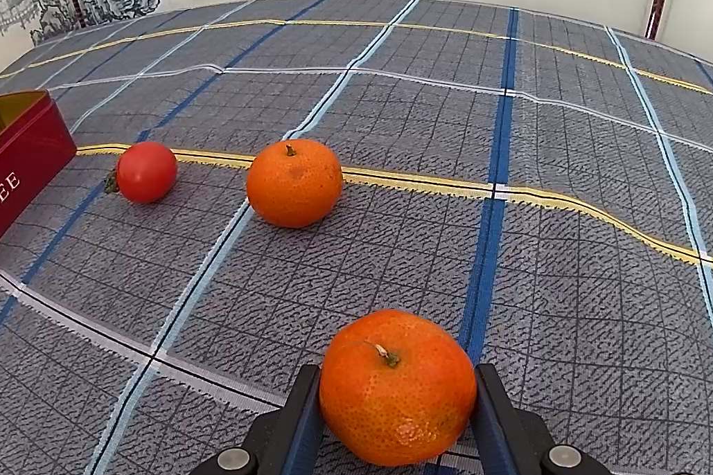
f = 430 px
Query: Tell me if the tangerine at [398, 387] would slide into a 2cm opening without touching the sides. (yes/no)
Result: No.
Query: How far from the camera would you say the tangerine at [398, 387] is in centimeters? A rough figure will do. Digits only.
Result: 9
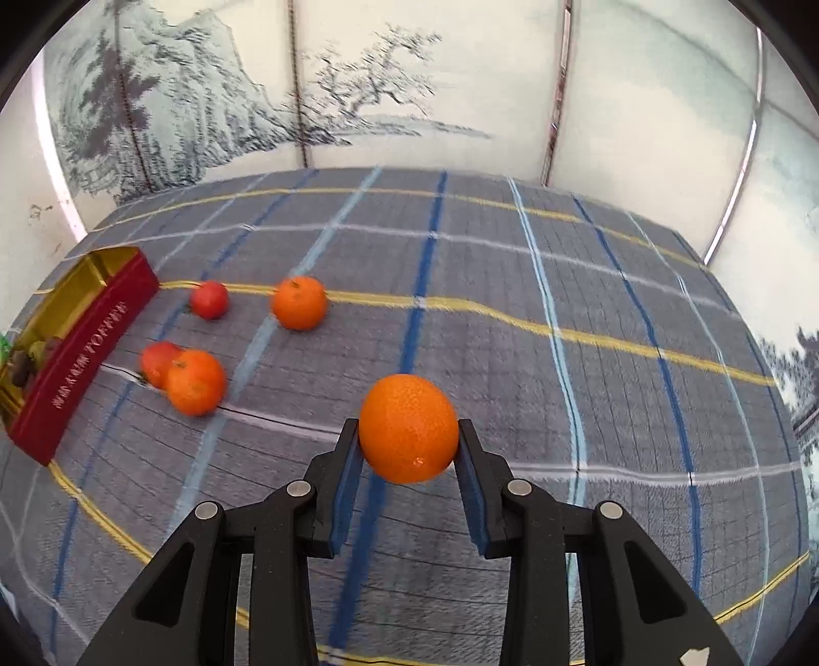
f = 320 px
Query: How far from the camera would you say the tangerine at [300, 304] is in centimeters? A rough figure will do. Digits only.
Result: 20
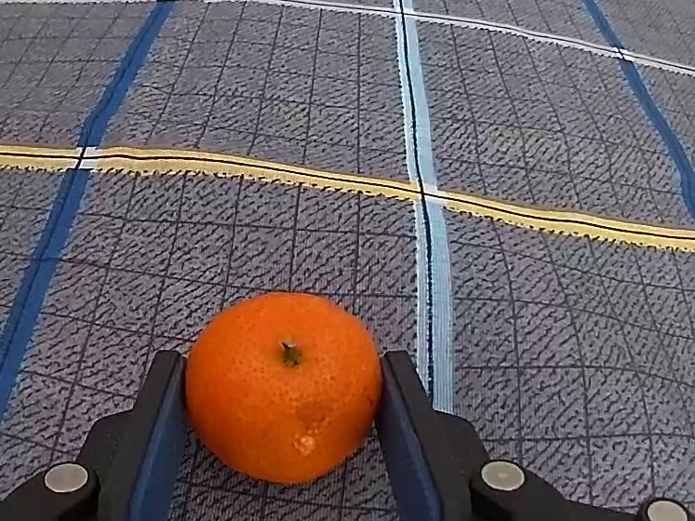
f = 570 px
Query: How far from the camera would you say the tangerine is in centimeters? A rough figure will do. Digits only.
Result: 10
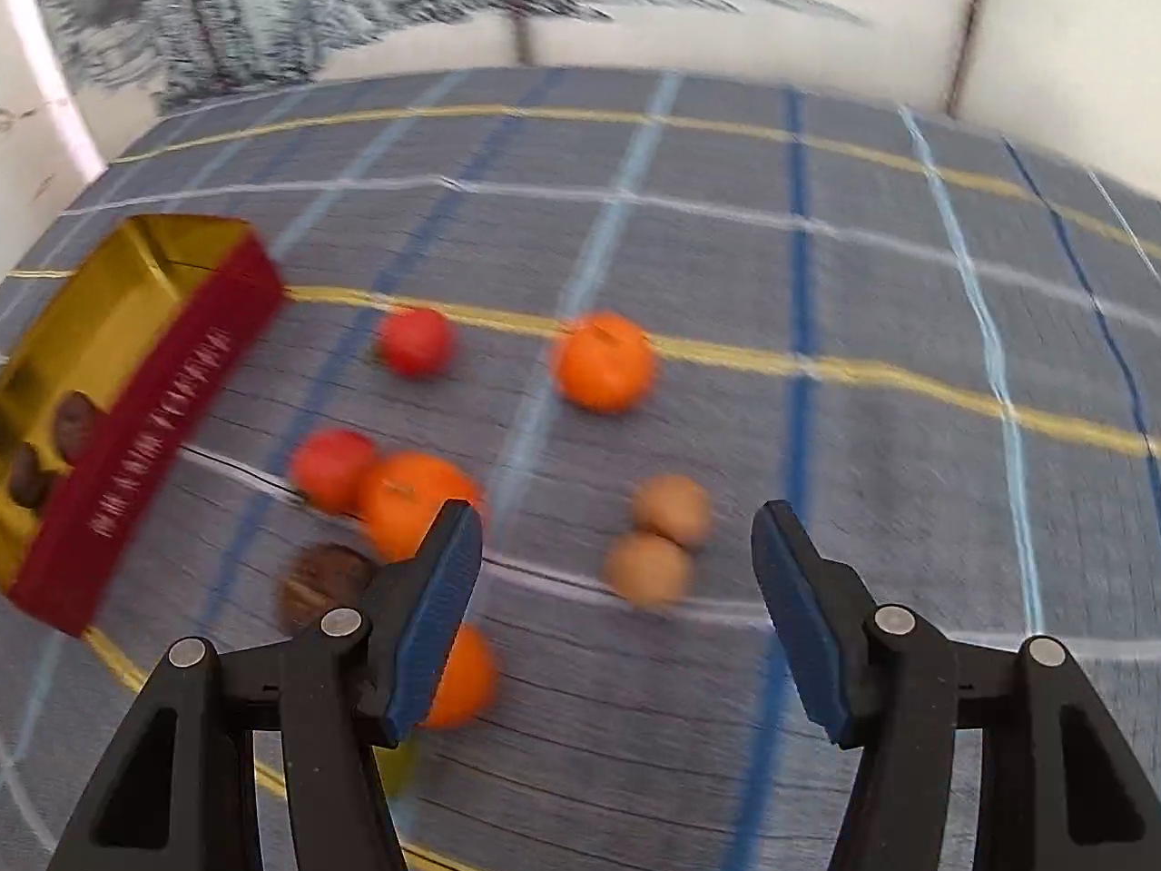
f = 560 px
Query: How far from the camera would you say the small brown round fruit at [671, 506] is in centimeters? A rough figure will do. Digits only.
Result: 17
